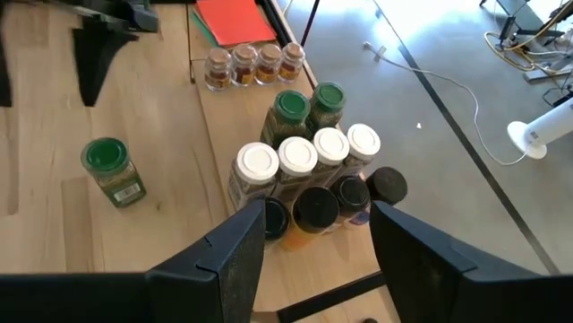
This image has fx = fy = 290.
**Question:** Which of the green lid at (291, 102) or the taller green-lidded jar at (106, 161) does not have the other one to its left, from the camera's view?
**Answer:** the taller green-lidded jar

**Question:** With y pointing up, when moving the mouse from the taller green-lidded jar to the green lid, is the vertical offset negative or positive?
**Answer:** positive

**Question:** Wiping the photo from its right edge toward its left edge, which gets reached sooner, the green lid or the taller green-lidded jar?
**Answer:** the green lid

